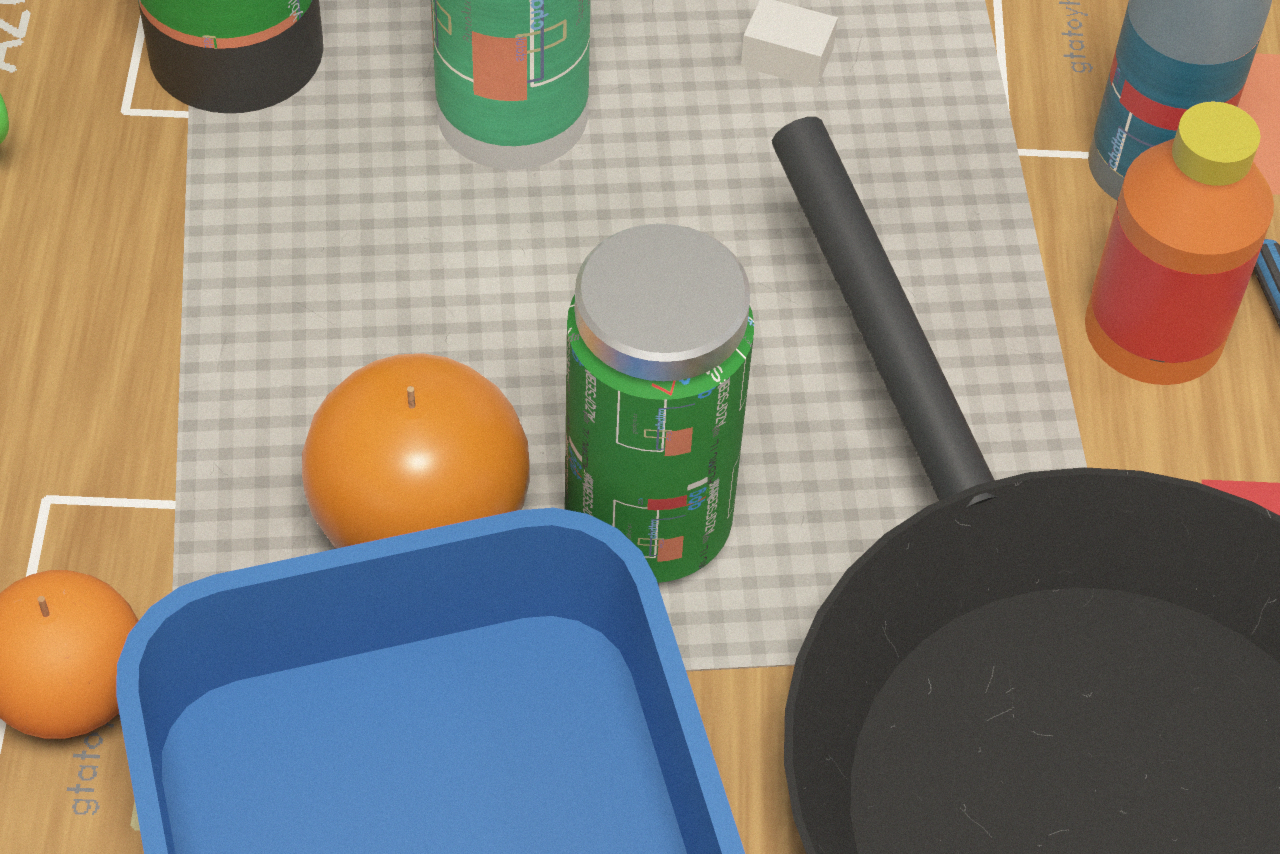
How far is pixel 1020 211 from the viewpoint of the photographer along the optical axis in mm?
1053

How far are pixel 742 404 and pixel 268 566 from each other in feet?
0.571

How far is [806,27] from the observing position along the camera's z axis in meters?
1.084

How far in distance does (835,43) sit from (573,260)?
17.0 cm

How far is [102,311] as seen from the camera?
100.9 cm

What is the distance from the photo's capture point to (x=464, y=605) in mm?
909

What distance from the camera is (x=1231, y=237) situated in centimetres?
93.6

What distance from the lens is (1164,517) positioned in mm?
927

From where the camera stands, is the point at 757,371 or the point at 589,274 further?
the point at 757,371

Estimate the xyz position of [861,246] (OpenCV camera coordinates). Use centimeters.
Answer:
(8.5, -6.9, 95.6)

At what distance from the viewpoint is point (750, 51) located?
3.565 feet

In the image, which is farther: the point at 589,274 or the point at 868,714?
the point at 868,714

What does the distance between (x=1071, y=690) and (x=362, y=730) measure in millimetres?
259

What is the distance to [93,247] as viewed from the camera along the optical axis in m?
1.028

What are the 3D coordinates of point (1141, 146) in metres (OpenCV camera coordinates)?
(0.206, -0.115, 1.029)

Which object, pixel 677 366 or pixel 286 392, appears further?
pixel 286 392

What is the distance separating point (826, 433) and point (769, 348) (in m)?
0.047
